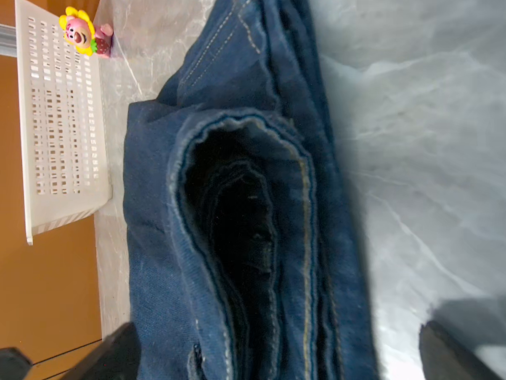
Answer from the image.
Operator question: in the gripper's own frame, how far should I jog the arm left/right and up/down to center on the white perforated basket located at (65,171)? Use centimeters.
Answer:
left: 30.5 cm / down: 9.4 cm
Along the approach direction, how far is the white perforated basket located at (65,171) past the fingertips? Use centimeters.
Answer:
31.2 cm
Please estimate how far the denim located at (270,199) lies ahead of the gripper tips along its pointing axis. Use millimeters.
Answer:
41 mm
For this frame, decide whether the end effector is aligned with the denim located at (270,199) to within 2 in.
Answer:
yes
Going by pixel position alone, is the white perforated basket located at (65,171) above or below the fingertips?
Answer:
above
